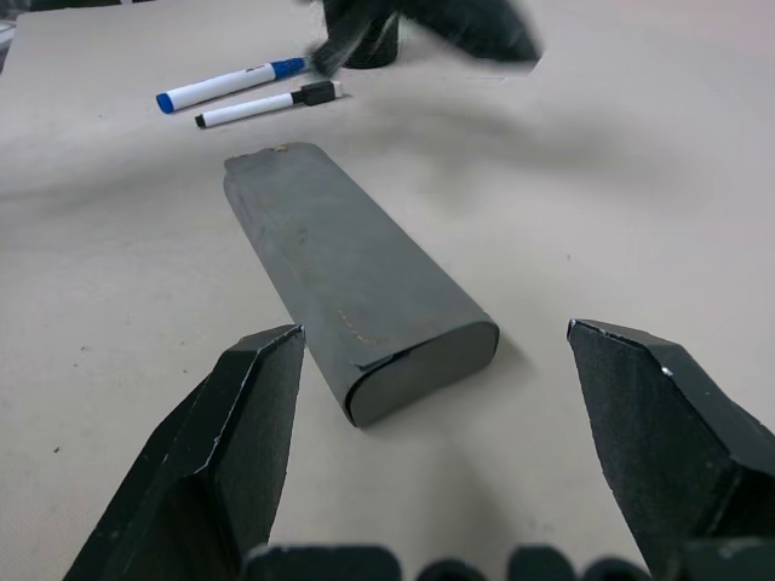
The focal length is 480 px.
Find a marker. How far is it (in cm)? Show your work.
Position in the image: (316, 93)
Edges: (196, 123), (340, 87)
Size in the image = sqrt((340 - 196)**2 + (123 - 87)**2) = 148 px
Actual size ~ 10.1 cm
Distance = focal length * actual size / size in the image = 480 * 10.1 / 148 = 32.8 cm
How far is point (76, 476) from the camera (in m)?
0.146
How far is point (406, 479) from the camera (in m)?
0.141
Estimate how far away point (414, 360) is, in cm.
14.1
